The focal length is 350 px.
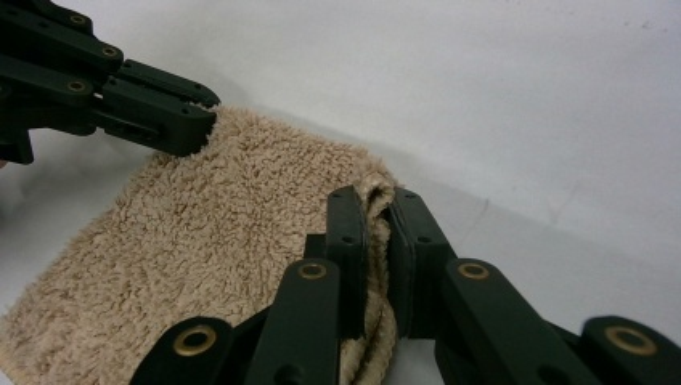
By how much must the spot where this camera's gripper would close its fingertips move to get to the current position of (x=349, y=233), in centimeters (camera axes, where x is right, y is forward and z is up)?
(-0.7, -3.7, -0.2)

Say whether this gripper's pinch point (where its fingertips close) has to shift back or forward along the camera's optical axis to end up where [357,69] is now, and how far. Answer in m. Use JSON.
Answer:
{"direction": "forward", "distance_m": 0.040}

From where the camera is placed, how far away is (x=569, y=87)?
117mm

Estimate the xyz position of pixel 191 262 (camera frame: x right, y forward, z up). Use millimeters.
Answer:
(-43, 102, -21)

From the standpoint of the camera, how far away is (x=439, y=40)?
14.4 centimetres

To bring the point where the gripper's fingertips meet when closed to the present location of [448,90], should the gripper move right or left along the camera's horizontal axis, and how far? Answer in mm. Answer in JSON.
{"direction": "right", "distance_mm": 33}

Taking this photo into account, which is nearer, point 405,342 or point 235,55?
point 405,342

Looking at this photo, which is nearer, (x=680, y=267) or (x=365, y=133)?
(x=680, y=267)

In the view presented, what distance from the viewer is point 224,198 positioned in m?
0.11

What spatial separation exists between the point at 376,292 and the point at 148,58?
0.701ft

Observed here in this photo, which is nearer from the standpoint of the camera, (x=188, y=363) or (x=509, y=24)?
(x=188, y=363)

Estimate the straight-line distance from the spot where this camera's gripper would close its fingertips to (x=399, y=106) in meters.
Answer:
0.05

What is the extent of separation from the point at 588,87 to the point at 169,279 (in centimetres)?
14.5

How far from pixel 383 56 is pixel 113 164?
0.490 feet

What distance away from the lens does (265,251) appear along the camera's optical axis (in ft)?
0.31

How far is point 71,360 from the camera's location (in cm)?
9.6

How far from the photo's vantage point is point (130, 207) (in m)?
0.13

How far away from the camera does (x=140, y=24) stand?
240mm

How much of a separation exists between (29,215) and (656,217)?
0.895 feet

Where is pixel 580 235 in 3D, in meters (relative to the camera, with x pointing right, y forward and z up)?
(0.068, 0.097, -0.012)

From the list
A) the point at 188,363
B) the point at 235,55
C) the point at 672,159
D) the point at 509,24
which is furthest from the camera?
the point at 235,55

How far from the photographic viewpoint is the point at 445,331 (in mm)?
71

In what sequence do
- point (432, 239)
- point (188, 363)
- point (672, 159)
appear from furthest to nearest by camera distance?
point (672, 159)
point (432, 239)
point (188, 363)

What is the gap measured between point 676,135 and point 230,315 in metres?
0.14

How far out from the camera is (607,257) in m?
0.09

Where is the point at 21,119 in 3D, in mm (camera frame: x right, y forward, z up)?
(-105, 114, 24)
